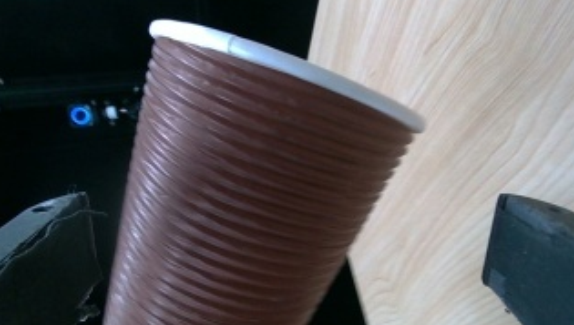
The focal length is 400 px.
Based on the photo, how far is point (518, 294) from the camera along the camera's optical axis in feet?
0.274

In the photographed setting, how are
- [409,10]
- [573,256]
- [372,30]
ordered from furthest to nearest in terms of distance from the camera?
[372,30] > [409,10] > [573,256]

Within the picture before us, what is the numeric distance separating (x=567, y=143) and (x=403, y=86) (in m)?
0.159

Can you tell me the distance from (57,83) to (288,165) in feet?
4.947

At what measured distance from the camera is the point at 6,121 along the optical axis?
1.323m

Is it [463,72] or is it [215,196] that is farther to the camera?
[463,72]

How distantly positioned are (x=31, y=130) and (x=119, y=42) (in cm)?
44.1

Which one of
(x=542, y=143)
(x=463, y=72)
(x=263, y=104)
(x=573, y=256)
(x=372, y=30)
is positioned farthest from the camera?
(x=372, y=30)

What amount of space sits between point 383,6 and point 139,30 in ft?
3.764

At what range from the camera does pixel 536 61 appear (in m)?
0.206

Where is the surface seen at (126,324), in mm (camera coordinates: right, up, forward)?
(-48, -48, 113)

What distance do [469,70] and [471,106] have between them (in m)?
0.022

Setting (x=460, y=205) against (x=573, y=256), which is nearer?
(x=573, y=256)

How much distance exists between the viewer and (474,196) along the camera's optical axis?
0.258 m

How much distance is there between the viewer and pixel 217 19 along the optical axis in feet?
4.359

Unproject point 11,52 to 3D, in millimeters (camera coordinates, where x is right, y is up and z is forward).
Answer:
(-911, 366, 1255)

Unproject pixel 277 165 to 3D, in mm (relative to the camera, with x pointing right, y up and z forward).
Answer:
(-2, -1, 95)

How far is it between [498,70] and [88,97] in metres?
1.378

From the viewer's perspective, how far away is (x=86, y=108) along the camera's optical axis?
1.341 m

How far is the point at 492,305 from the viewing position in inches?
9.72

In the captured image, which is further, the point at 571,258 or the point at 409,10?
the point at 409,10

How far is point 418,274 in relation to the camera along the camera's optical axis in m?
0.336

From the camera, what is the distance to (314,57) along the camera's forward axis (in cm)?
58.3
